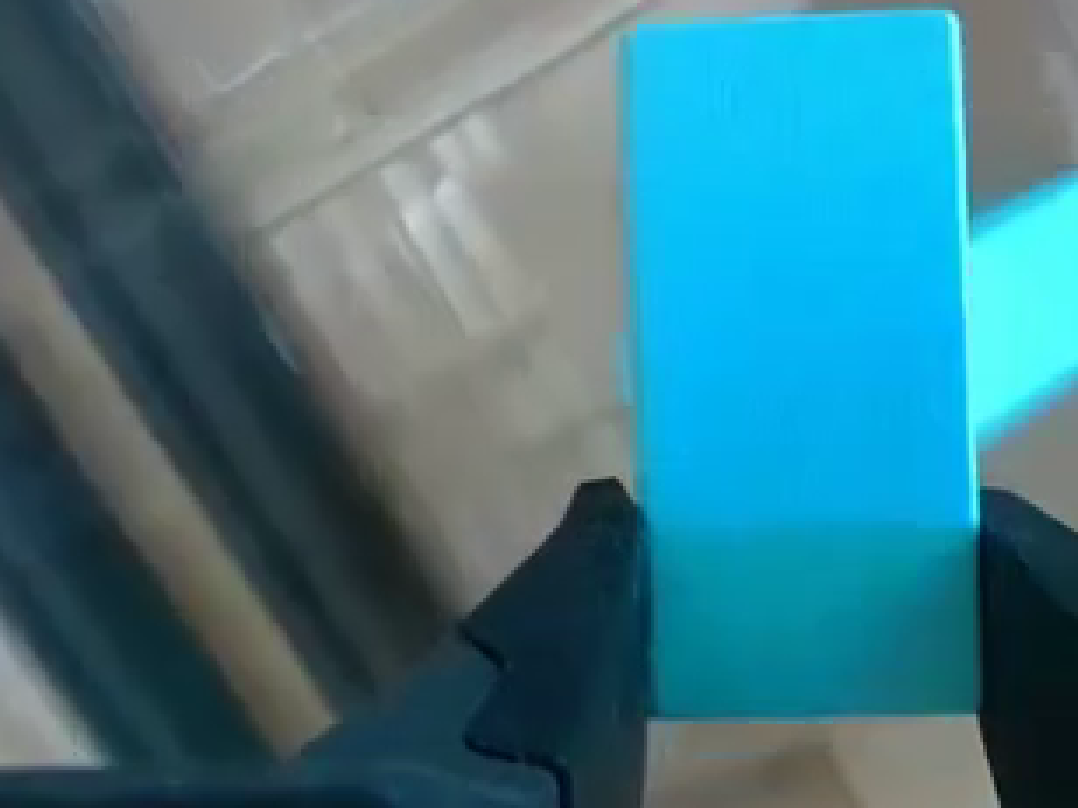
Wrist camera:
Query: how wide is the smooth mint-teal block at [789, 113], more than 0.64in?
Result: yes
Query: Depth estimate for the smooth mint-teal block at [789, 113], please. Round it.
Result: 9cm
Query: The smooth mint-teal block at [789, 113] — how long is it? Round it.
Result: 6cm
